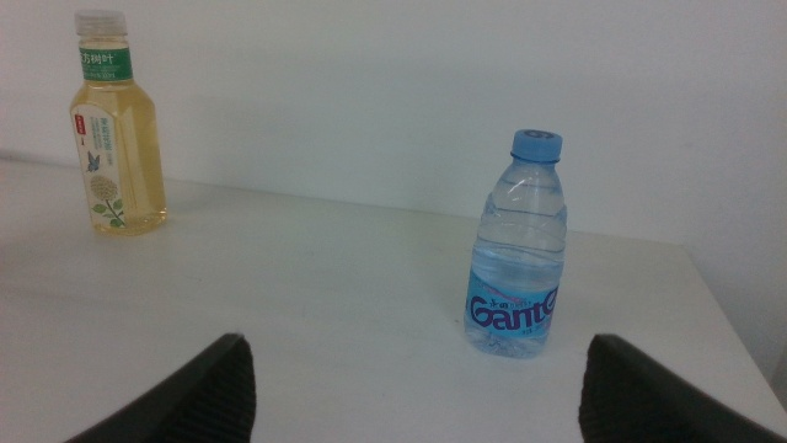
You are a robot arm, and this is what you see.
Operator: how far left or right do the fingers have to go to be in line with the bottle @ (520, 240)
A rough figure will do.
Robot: 0.08 m right
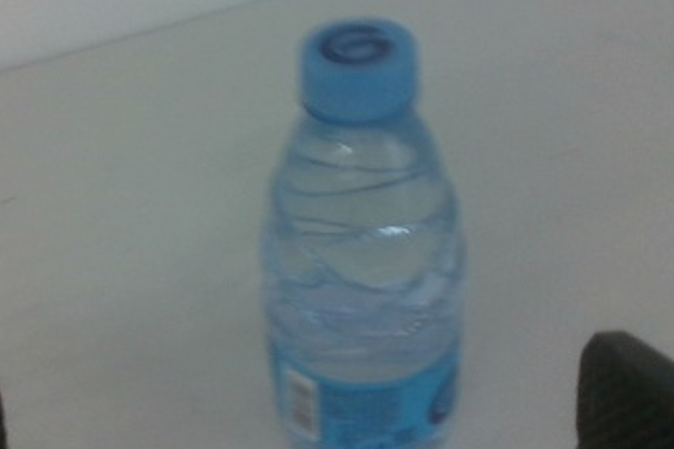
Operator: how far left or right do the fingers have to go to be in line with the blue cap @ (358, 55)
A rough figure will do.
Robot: 0.02 m right
